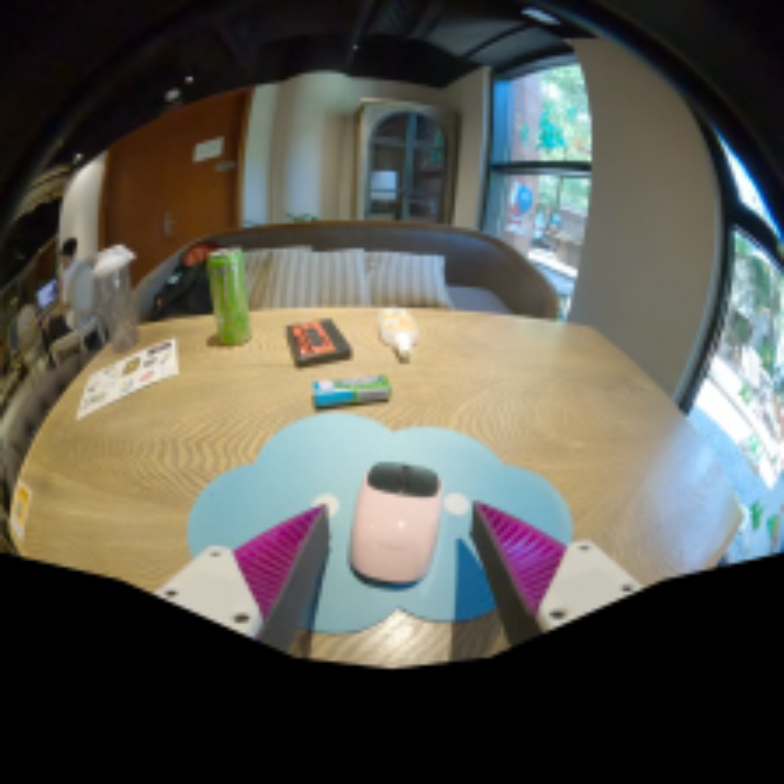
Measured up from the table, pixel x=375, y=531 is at 3.5 cm.
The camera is 20.9 cm above the table.
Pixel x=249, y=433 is 0.0 cm above the table.
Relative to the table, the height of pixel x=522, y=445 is 0.0 cm.
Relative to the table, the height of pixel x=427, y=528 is 3.6 cm.
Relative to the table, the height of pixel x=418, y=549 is 3.0 cm.
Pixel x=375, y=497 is 3.8 cm above the table.
